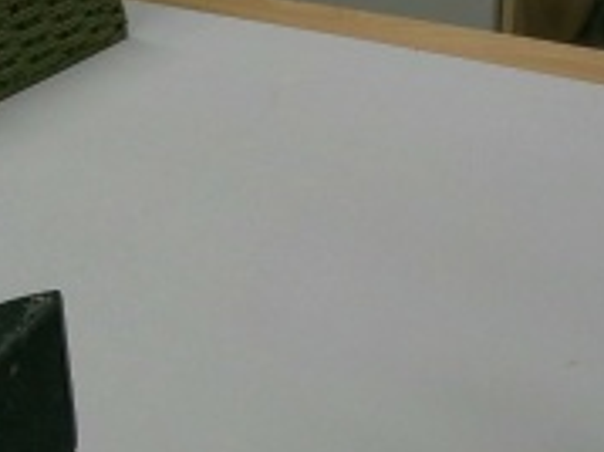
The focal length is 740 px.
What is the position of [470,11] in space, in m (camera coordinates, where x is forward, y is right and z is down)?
(1.557, 0.353, -0.444)

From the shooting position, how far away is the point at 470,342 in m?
0.277

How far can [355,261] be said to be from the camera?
32.3 centimetres

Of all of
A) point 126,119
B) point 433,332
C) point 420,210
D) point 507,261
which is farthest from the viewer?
point 126,119

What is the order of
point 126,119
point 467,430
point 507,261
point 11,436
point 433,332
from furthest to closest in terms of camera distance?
point 126,119
point 507,261
point 433,332
point 467,430
point 11,436

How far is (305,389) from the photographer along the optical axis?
10.48 inches

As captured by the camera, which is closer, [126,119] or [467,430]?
[467,430]

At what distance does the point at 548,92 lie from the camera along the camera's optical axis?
17.03 inches

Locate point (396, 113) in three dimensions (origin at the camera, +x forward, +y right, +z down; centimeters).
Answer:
(43.1, 5.5, -6.5)

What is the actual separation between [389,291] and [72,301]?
0.138 metres

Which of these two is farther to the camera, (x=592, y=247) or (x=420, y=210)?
(x=420, y=210)

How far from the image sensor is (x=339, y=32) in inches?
22.48

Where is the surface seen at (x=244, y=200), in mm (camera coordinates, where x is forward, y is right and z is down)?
(372, -29, -12)

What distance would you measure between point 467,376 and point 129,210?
195mm

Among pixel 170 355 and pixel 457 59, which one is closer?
pixel 170 355

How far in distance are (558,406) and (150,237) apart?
0.202m

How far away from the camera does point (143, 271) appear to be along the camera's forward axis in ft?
1.091

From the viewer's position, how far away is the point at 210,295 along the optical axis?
315 millimetres

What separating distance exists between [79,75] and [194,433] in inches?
13.53

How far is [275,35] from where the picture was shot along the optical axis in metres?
0.551

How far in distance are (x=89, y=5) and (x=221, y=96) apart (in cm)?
13.8

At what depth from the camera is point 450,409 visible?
25.2 cm

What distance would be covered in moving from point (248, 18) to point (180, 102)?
0.163m
